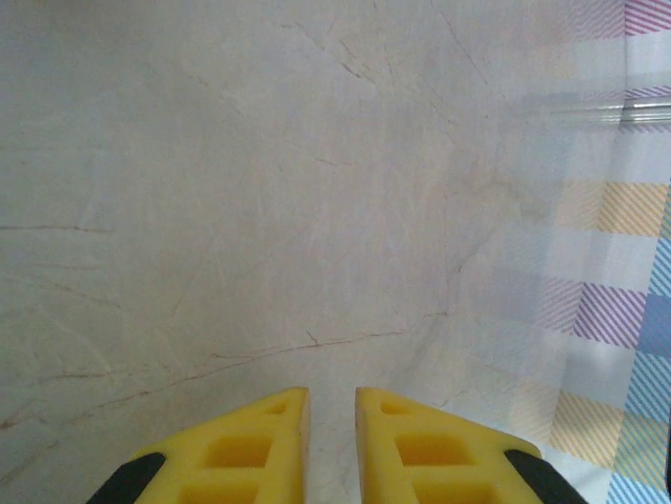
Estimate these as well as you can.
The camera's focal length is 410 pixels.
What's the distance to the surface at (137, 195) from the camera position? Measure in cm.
I'd say 8 cm.

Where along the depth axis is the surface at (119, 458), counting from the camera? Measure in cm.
The camera is 8 cm from the surface at (119, 458).

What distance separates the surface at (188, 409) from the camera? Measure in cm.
Approximately 9 cm.

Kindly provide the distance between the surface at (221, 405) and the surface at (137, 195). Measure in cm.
approx 5 cm

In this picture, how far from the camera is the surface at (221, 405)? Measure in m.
0.10 m, roughly.

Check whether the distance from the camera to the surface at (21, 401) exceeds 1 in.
Yes.

